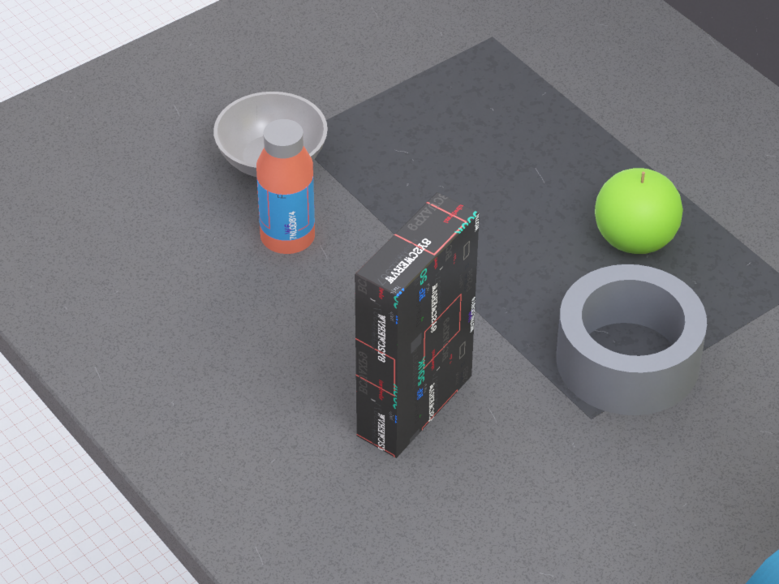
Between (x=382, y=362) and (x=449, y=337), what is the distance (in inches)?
2.74

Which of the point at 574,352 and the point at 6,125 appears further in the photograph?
the point at 6,125

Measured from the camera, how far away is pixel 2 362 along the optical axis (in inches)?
95.80

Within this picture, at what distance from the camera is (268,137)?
163.2 cm

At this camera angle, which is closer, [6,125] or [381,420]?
[381,420]

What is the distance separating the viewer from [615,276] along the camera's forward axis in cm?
161.9

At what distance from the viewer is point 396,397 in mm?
1511

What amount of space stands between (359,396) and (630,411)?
0.670 feet

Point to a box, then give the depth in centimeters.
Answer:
[415, 324], 148.1 centimeters

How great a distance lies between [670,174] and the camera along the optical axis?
176.4 cm

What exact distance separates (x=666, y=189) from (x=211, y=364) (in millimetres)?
375

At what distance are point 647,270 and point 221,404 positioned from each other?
333 millimetres

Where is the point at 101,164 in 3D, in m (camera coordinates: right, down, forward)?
(-0.236, -0.105, 1.770)

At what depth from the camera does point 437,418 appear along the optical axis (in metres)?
1.59

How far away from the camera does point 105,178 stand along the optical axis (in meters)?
1.76

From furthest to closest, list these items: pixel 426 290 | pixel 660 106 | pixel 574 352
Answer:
pixel 660 106 > pixel 574 352 > pixel 426 290

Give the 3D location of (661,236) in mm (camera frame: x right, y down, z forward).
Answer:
(210, -43, 1667)

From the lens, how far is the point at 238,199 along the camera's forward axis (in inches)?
68.60
